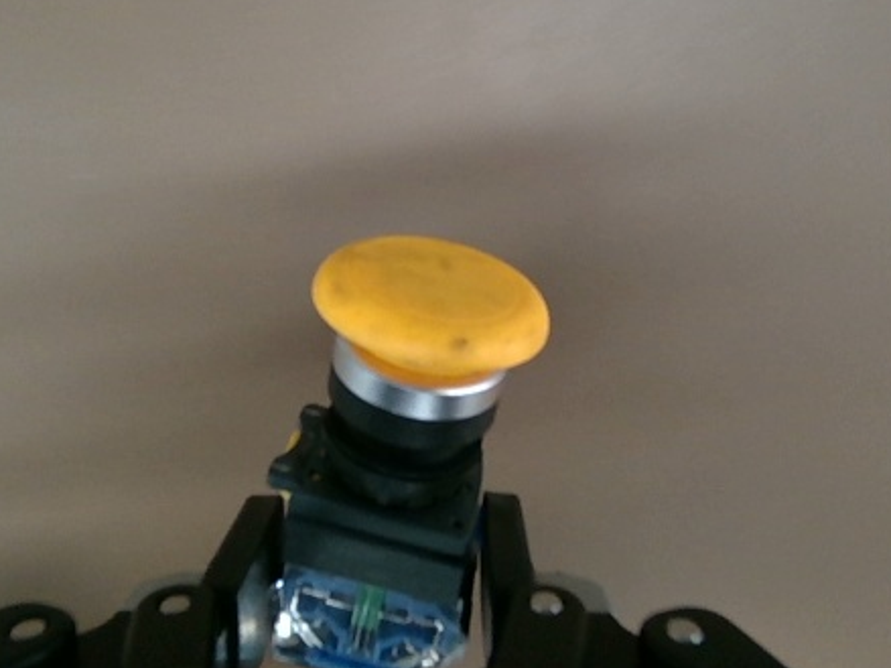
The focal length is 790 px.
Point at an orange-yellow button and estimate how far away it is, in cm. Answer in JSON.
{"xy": [439, 309], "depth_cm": 13.5}
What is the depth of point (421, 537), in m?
0.14
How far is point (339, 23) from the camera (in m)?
0.40
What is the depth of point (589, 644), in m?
0.11
